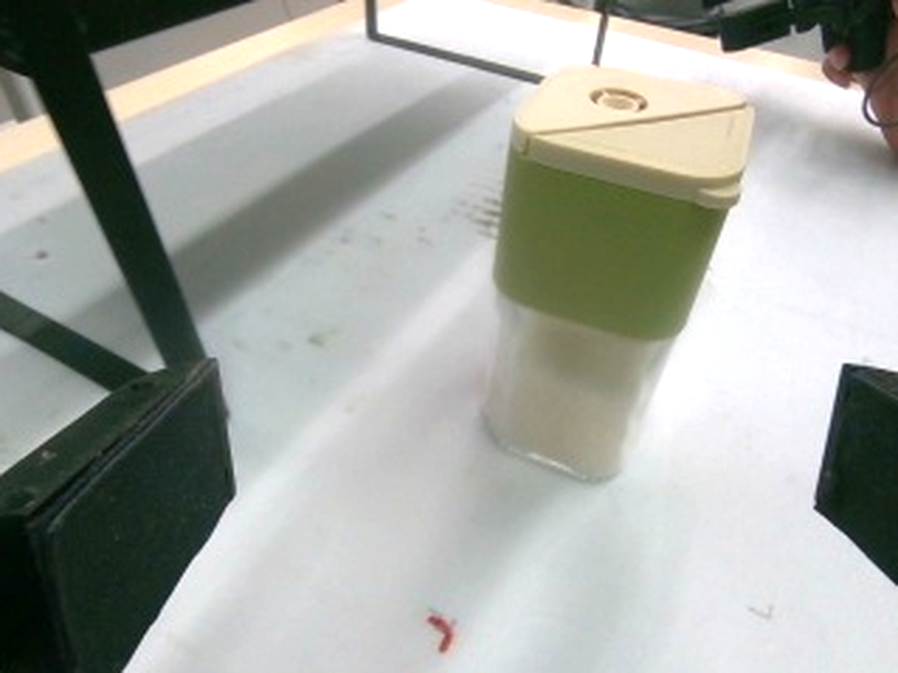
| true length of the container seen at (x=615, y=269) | 13.5cm |
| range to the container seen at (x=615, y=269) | 16.3cm |
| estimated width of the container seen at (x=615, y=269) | 5.7cm |
